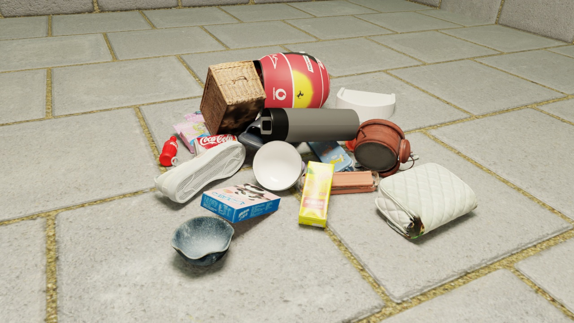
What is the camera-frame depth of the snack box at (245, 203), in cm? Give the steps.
Edges: (207, 209), (278, 196)
Actual size parallel to the image plane ≈ 14.6 cm
Apparent size = √((278 - 207)² + (209 - 196)²) = 72 px
Focal length ≈ 410 px
Distance = focal length × actual size / apparent size = 410 × 14.6 / 72 = 83.1 cm
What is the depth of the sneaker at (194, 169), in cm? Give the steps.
Edges: (160, 191), (245, 147)
Actual size parallel to the image plane ≈ 22.0 cm
Apparent size = √((245 - 160)² + (191 - 147)²) = 96 px
Distance = focal length × actual size / apparent size = 410 × 22.0 / 96 = 94.0 cm
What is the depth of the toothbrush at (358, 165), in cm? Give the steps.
Edges: (354, 165), (419, 156)
Actual size parallel to the image plane ≈ 16.7 cm
Apparent size = √((419 - 354)² + (165 - 156)²) = 66 px
Distance = focal length × actual size / apparent size = 410 × 16.7 / 66 = 103.7 cm
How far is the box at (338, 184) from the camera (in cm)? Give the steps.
Edges: (296, 185), (379, 180)
Actual size parallel to the image plane ≈ 19.2 cm
Apparent size = √((379 - 296)² + (185 - 180)²) = 83 px
Distance = focal length × actual size / apparent size = 410 × 19.2 / 83 = 94.8 cm
